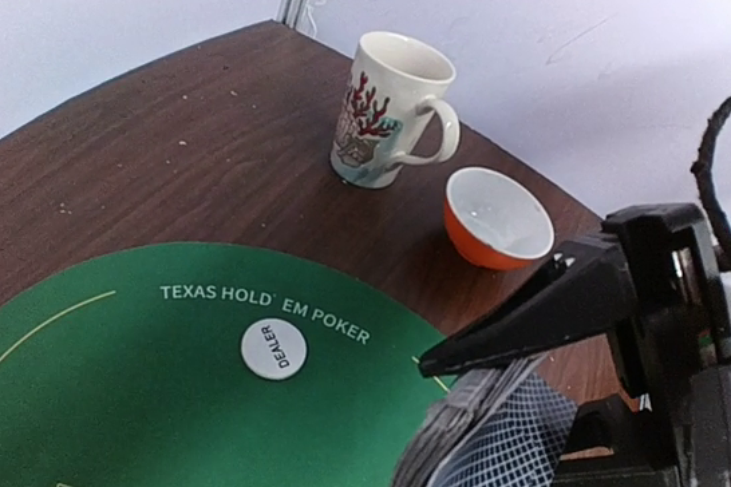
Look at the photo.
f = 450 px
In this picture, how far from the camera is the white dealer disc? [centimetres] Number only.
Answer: 30.8
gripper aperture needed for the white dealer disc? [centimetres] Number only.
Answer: 4.8
